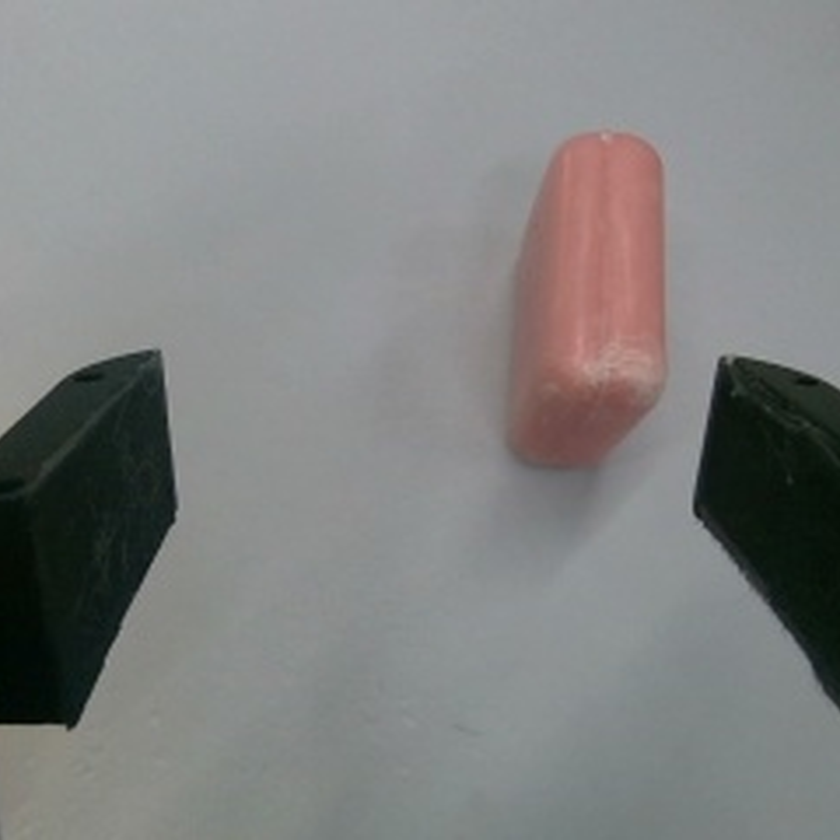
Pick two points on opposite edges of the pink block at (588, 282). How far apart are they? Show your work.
Actual size: about 8.6 cm
Edge pixels: (588, 134), (588, 467)
Size in pixels = 467 - 134 = 333 px
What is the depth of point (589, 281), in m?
0.177
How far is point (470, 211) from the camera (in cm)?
24.9
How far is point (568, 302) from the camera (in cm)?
17.6
